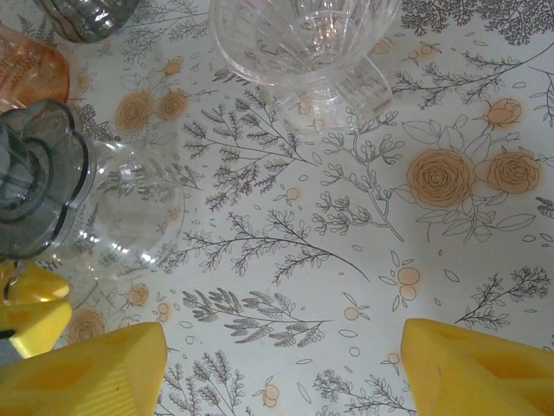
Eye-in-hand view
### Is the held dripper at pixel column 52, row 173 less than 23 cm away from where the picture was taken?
Yep.

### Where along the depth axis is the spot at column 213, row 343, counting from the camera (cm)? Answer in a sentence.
From the viewpoint of this photo, the spot at column 213, row 343 is 23.8 cm away.

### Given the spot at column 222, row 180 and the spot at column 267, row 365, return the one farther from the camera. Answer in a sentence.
Of the spot at column 222, row 180 and the spot at column 267, row 365, the one with the larger depth is the spot at column 222, row 180.

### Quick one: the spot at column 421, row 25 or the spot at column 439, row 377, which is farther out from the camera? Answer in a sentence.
Of the spot at column 439, row 377 and the spot at column 421, row 25, the camera is farther from the spot at column 421, row 25.

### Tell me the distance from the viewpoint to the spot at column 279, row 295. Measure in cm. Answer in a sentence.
Judging by eye, the spot at column 279, row 295 is 23.1 cm from the camera.

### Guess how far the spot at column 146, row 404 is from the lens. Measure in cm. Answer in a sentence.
The estimated depth of the spot at column 146, row 404 from the camera is 8.2 cm.

